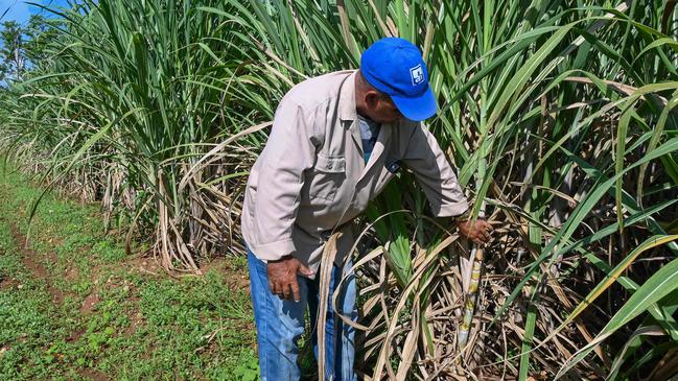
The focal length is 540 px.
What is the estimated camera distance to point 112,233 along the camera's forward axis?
4699 millimetres

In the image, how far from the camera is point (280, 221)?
1681 mm

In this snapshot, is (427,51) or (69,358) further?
(69,358)

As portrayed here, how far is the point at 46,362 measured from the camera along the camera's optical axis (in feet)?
8.72

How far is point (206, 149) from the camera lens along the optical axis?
344 centimetres

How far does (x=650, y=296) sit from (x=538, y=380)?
870 millimetres

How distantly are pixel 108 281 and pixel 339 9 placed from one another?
258cm

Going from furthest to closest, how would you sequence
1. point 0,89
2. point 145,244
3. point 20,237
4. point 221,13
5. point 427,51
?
point 0,89 → point 20,237 → point 145,244 → point 221,13 → point 427,51

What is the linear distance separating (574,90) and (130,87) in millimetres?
2734

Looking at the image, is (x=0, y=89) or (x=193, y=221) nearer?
(x=193, y=221)

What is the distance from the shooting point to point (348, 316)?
1981mm

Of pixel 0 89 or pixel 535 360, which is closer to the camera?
pixel 535 360

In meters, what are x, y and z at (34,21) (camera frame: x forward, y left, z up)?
(3.75, 2.12, 1.18)

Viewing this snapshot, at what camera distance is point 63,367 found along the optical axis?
8.59 ft

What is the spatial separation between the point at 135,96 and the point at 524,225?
2585 mm

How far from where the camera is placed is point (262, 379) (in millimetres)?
2061

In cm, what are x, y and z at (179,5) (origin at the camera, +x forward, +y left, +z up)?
(346, 103, 119)

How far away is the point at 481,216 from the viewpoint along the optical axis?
1.83 m

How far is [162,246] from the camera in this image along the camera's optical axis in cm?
367

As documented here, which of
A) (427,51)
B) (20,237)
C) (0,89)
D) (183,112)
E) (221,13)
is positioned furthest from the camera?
(0,89)

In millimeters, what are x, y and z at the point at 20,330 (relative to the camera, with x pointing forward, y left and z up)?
(2984, 1765, -775)

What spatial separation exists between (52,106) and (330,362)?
3393 millimetres

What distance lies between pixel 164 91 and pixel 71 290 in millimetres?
1478
